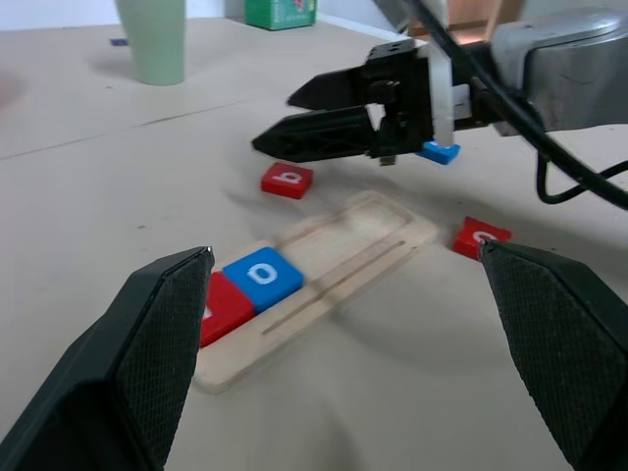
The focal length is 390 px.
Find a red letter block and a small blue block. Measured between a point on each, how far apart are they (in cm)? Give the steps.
Red letter block: at (285, 181), depth ≈ 27.0 cm
Small blue block: at (262, 275), depth ≈ 19.6 cm
Difference across the image ≈ 5.8 cm
Depth difference = 27.0 − 19.6 = 7.4 cm
Total distance = √(difference across the image² + depth difference²) = √(5.8² + 7.4²) = 9.4 cm
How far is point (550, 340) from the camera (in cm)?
7.3
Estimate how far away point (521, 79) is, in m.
0.196
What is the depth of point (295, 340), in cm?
17.8
